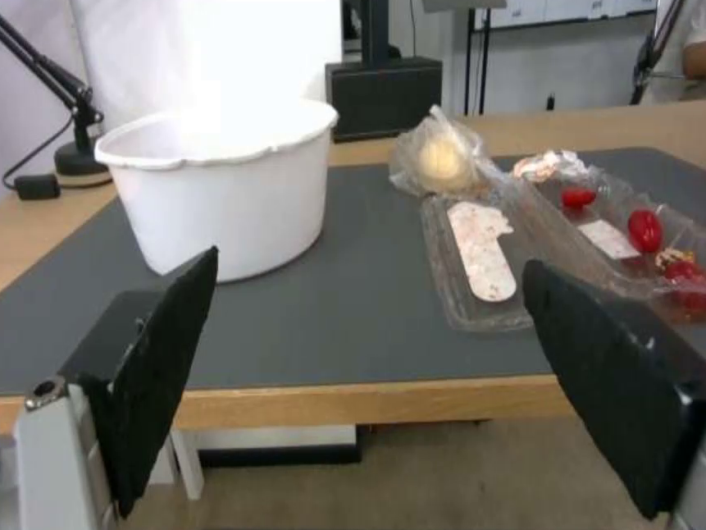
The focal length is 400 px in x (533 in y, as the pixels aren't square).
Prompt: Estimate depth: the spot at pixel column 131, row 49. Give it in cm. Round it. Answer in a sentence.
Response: The z-distance from the camera to the spot at pixel column 131, row 49 is 83 cm.

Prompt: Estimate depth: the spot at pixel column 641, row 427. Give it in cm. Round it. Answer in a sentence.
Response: The z-distance from the camera to the spot at pixel column 641, row 427 is 8 cm.

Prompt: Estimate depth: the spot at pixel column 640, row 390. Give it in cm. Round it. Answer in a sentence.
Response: The z-distance from the camera to the spot at pixel column 640, row 390 is 8 cm.

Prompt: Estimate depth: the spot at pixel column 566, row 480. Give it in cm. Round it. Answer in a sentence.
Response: The z-distance from the camera to the spot at pixel column 566, row 480 is 114 cm.

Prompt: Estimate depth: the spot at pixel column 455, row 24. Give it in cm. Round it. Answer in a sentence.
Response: The z-distance from the camera to the spot at pixel column 455, row 24 is 287 cm.

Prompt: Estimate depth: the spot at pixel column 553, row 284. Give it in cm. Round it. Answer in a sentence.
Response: The z-distance from the camera to the spot at pixel column 553, row 284 is 11 cm.

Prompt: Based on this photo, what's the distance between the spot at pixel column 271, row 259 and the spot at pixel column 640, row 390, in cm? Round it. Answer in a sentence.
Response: From the spot at pixel column 271, row 259 to the spot at pixel column 640, row 390 it is 30 cm.

